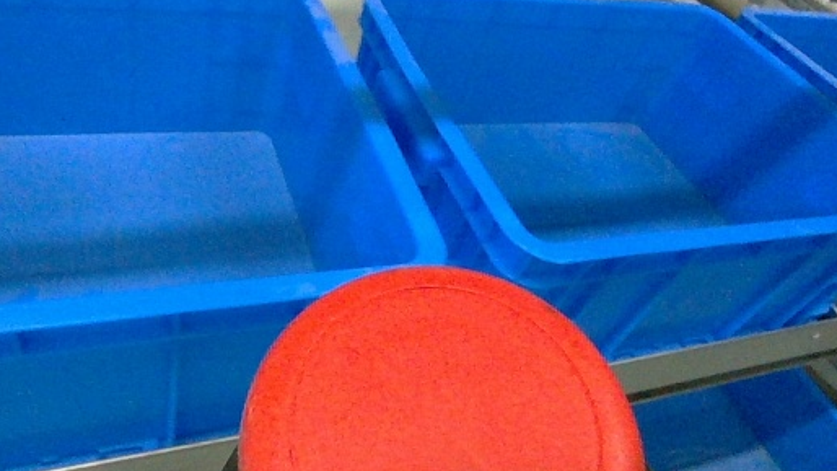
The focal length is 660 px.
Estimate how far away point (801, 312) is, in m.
0.589
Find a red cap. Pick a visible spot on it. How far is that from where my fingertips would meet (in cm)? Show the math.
Where the fingertips would meet: at (409, 362), depth ≈ 10.0 cm
Red cap: at (443, 435), depth ≈ 6.1 cm
Forward = object depth − fingertip depth = 6.1 − 10.0 = -3.9 cm
Right of the fingertips ≈ 0.0 cm
Down from the fingertips ≈ -0.2 cm
Straight-line distance = √(forward² + right² + down²) = √((-3.9)² + 0.0² + (-0.2)²) = 3.9 cm
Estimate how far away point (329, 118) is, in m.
0.484
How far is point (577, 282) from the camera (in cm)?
40.3
